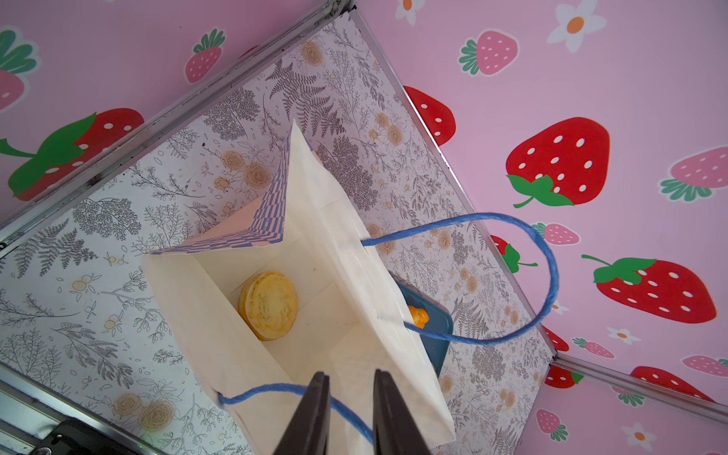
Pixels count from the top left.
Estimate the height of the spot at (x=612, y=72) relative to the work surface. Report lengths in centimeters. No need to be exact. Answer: About 29 cm
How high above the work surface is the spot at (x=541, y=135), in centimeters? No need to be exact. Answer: About 19 cm
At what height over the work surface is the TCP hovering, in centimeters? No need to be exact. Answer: About 36 cm
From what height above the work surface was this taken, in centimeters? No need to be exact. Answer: About 44 cm
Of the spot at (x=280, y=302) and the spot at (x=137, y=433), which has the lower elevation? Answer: The spot at (x=137, y=433)
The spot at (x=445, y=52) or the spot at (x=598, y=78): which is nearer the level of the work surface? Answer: The spot at (x=445, y=52)
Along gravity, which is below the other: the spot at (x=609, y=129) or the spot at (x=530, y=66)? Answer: The spot at (x=530, y=66)
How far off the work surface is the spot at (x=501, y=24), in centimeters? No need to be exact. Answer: About 20 cm
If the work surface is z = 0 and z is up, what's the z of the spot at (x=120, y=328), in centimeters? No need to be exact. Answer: About 0 cm
